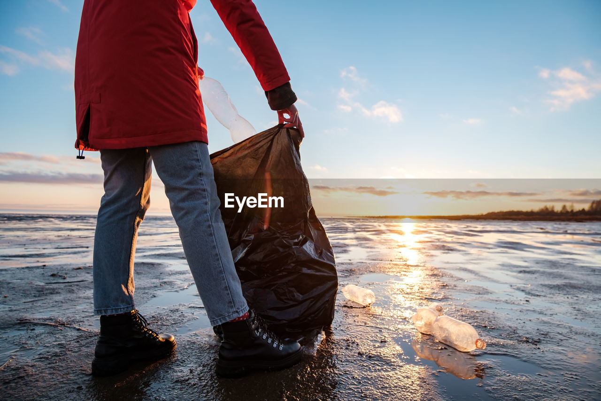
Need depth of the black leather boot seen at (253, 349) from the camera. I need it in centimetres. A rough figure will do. 114
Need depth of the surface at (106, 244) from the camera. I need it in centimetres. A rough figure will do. 121
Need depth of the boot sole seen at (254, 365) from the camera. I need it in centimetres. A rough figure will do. 114
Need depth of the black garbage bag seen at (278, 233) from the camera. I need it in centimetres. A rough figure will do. 142
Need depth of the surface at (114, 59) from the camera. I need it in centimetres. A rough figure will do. 108
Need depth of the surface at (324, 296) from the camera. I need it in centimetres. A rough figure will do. 143
